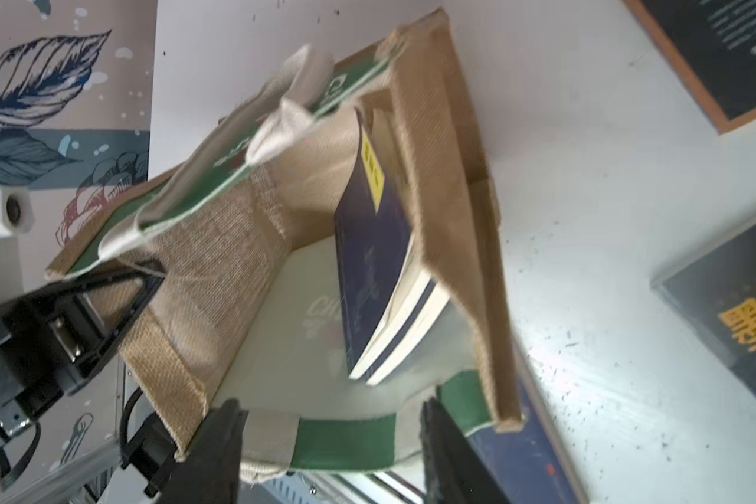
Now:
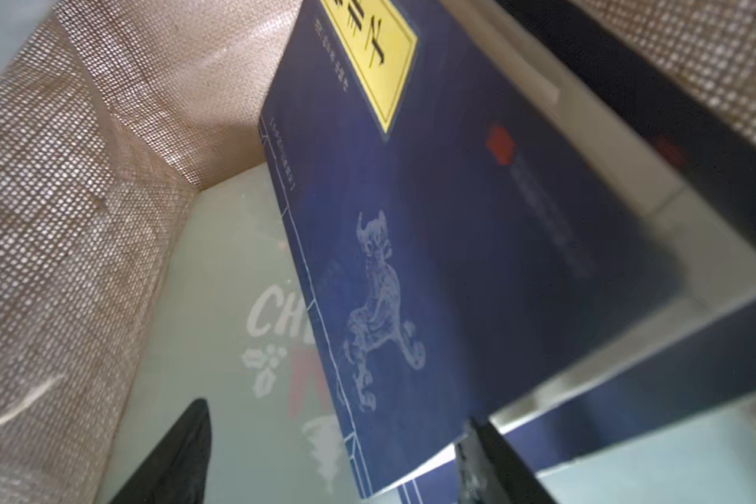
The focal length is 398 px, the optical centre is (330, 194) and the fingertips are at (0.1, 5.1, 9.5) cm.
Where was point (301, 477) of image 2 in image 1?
[321, 371]
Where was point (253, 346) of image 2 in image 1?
[308, 318]
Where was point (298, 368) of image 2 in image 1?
[329, 329]
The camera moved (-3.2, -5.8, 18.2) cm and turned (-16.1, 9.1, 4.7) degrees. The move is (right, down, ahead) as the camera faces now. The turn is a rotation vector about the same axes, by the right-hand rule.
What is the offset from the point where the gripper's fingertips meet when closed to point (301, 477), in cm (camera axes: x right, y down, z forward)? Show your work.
Same point in image 1: (321, 371)
Lens distortion: small
Without the rotation = (321, 371) rotated by (16.1, -9.1, -4.7) degrees = (269, 253)
Shift in y = 253 - 477 = -224 px
Pixels from centre = 253 - 194 = 59 px
Depth = (focal length * move down - pixels from centre * move ahead) / shift = (398 * (-5.8) - 59 * 18.2) / (-224) = (-2308.4 - 1073.8) / (-224) = -3382.2 / (-224) = 15.1 cm
Right of the camera ≈ -1.1 cm
Down from the camera ≈ 10.0 cm
Offset = (right, down, depth) - fingertips = (-1.1, 10.0, 15.1) - (0.1, 5.1, 9.5) = (-1.2, 4.9, 5.6) cm
Is that point where the fingertips would close? no
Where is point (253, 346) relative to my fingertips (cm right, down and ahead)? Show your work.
Same point in image 1: (308, 318)
Lens distortion: small
Without the rotation = (308, 318) rotated by (16.1, -9.1, -4.7) degrees = (251, 207)
Shift in y = 207 - 346 = -139 px
Pixels from centre = 207 - 194 = 13 px
Depth = (focal length * move down - pixels from centre * move ahead) / shift = (398 * (-5.8) - 13 * 18.2) / (-139) = (-2308.4 - 236.6) / (-139) = -2545 / (-139) = 18.3 cm
Right of the camera ≈ -3.6 cm
Down from the camera ≈ 6.5 cm
Offset = (right, down, depth) - fingertips = (-3.6, 6.5, 18.3) - (0.1, 5.1, 9.5) = (-3.7, 1.4, 8.8) cm
Is that point where the fingertips would close? no
